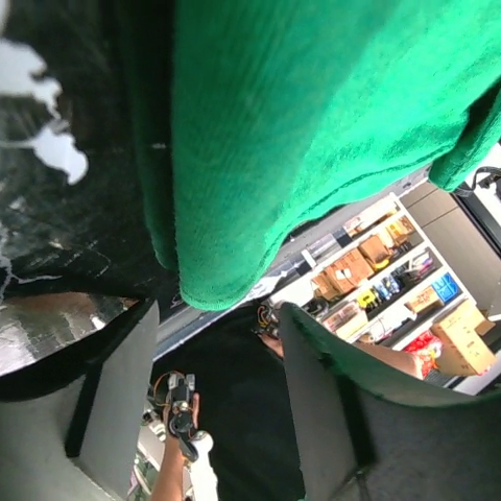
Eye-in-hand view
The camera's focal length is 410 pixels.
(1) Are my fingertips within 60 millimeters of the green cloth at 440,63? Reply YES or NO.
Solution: NO
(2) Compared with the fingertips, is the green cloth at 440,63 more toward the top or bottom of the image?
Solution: top
